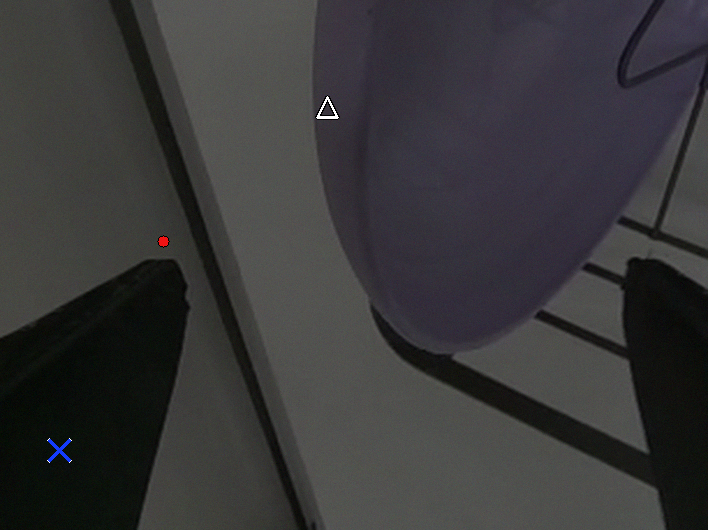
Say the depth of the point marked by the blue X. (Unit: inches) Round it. 4 inches.
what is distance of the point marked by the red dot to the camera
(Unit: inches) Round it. 21 inches.
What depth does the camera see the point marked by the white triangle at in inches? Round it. 6 inches.
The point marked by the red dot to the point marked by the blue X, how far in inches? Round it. 18 inches.
